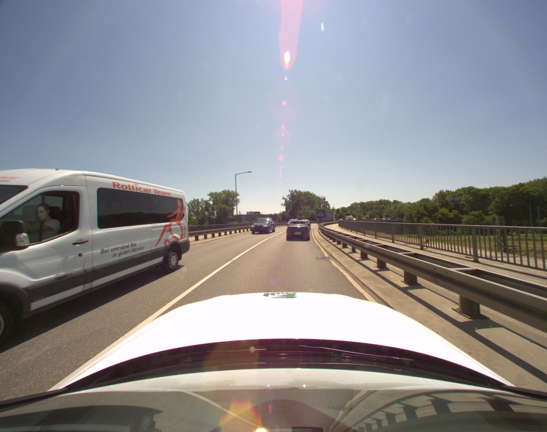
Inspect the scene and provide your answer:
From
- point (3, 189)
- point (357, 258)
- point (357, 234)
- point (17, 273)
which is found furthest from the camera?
point (357, 234)

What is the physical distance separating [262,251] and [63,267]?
713cm

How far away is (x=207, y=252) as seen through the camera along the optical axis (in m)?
9.53

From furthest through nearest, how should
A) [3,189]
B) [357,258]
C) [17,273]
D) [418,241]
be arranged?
[418,241] > [357,258] > [3,189] > [17,273]

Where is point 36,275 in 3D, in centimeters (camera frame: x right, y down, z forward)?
(-318, 79, 270)

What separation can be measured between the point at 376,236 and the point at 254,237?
9885mm

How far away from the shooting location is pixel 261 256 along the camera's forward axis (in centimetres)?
828

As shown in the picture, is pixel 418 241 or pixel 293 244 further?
pixel 293 244

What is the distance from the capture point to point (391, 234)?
34.8 ft

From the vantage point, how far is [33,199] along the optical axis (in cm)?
338

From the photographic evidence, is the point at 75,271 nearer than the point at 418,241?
Yes

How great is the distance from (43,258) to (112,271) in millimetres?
1163

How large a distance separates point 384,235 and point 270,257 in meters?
7.11

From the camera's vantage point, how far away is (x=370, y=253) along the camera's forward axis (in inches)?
210

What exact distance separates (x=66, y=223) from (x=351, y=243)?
7.15 metres

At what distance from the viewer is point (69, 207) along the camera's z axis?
3.22m

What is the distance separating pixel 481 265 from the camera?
5.35m

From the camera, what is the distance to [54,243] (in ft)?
9.48

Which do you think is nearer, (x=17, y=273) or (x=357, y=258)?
(x=17, y=273)

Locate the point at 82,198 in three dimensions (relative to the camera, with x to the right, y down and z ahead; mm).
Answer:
(-3287, -273, 3450)

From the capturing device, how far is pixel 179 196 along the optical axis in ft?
21.1

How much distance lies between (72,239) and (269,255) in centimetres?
626

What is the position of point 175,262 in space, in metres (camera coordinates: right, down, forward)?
(-3.11, 1.43, 6.24)
